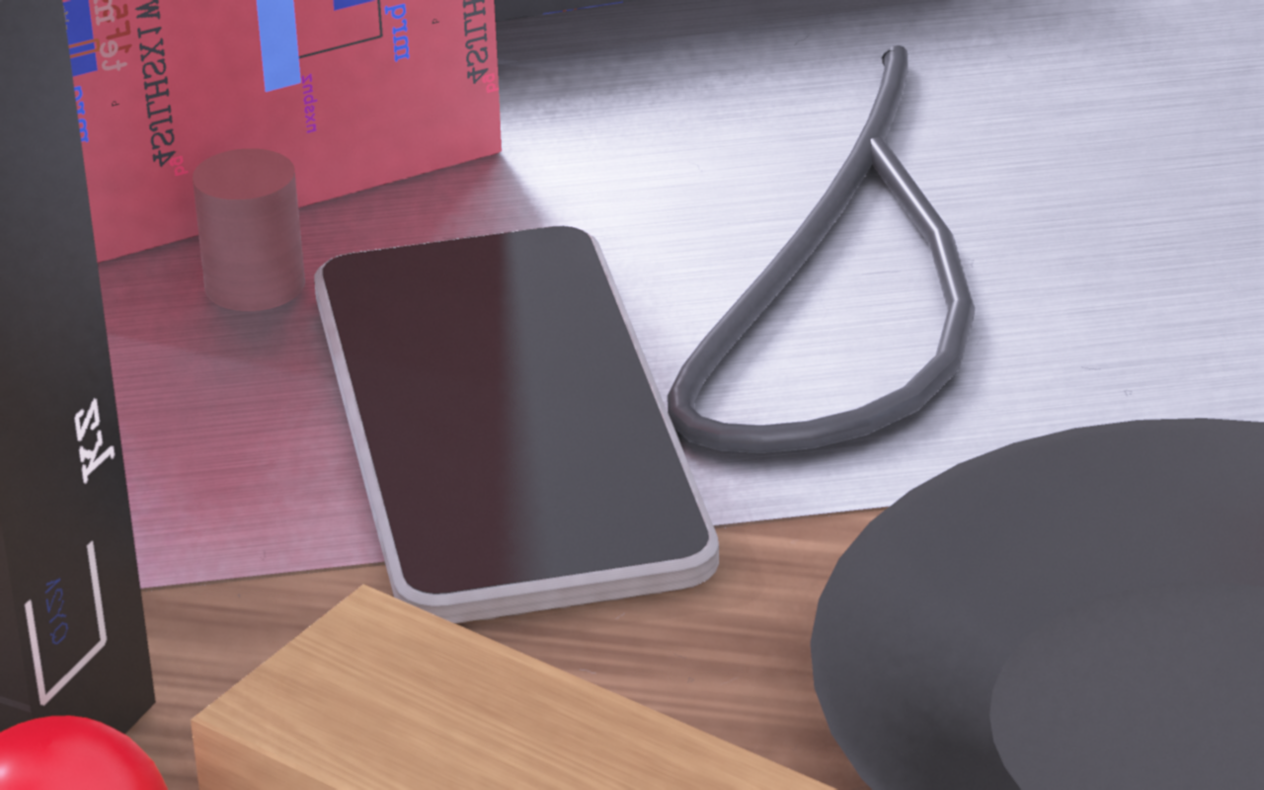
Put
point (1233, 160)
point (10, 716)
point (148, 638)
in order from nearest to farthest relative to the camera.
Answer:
point (10, 716) → point (148, 638) → point (1233, 160)

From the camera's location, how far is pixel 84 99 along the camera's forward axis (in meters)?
0.830

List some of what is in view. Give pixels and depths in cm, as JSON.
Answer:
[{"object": "cylinder", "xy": [249, 229], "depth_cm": 82.2}]

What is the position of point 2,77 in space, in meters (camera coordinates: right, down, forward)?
(-0.111, -0.056, 0.606)

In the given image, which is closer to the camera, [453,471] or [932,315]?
[453,471]

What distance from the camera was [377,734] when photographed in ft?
2.093

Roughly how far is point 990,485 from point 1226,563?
0.173 ft

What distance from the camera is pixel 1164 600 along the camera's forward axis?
2.374ft

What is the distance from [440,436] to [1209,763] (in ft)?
0.636

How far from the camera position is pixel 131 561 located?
68.6cm

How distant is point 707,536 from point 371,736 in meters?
0.124

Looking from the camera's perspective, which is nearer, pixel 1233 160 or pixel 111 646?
pixel 111 646

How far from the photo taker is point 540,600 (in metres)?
0.728

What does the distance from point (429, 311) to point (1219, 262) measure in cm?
19.5

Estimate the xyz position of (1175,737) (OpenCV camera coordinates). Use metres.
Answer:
(0.109, 0.069, 0.686)

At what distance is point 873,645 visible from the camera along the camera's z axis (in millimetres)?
693

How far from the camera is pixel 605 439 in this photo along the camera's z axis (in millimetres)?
770

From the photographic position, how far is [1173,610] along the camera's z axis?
72.1cm
